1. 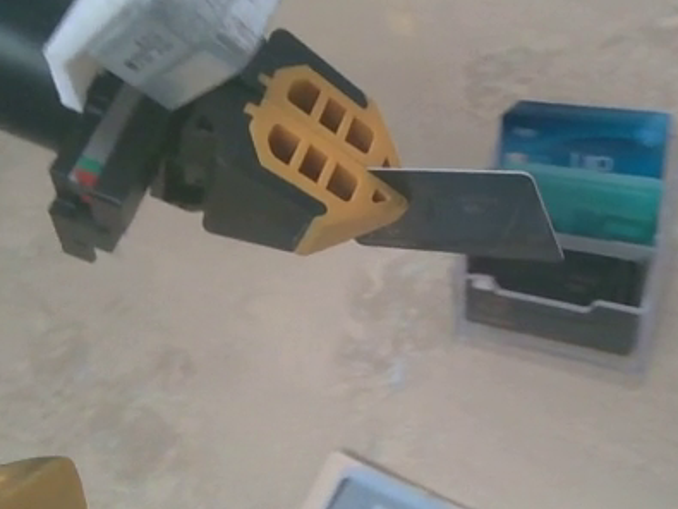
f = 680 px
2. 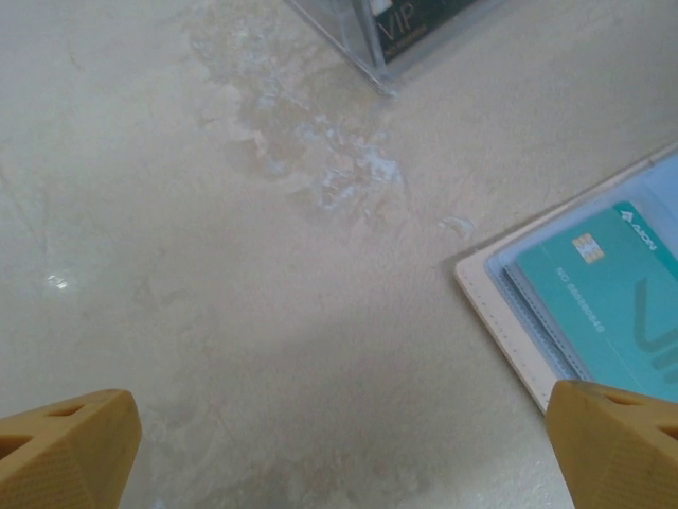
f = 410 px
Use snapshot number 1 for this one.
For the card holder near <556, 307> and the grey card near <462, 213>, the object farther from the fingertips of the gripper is the card holder.
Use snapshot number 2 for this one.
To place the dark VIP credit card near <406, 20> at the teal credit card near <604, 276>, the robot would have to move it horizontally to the right in the image.
